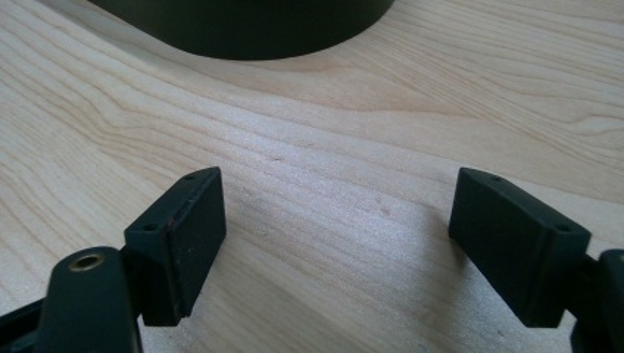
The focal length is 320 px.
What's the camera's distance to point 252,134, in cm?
12.1
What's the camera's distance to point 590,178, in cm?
11.1
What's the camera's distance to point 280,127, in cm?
12.2
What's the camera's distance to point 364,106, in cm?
12.7
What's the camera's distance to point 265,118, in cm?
12.4
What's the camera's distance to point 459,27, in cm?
14.9
